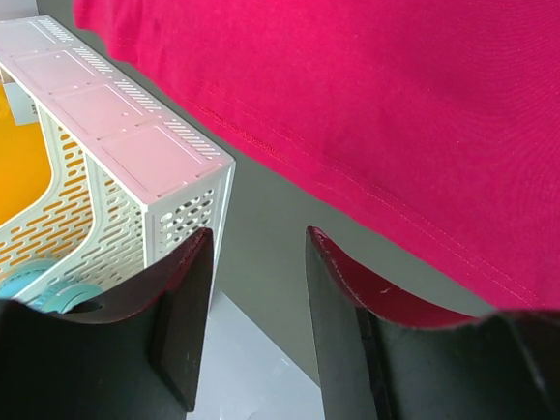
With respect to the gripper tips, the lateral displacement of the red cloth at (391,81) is 0.068 meters right.
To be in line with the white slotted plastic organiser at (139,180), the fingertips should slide 0.087 meters left.
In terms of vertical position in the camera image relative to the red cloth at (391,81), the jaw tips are further down.
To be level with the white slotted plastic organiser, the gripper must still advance 0.101 meters.
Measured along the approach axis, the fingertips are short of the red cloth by 0.086 meters.
